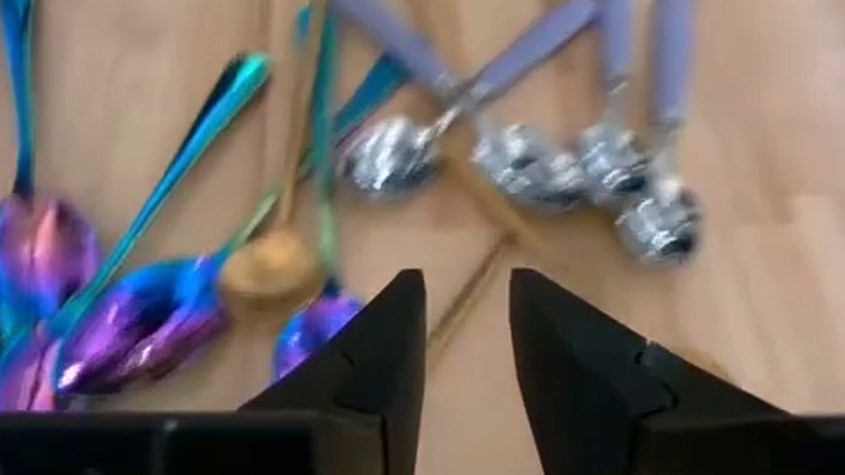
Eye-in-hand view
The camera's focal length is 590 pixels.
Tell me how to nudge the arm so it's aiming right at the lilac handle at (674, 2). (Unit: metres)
0.117 m right, 0.042 m up
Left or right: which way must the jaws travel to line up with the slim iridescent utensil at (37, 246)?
left
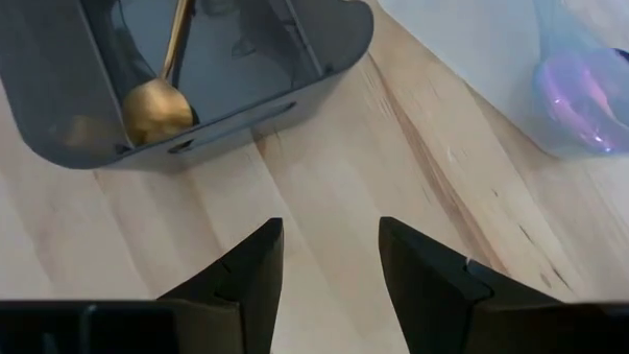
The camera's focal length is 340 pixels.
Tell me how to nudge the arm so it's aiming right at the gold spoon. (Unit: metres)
0.089 m left, 0.020 m up
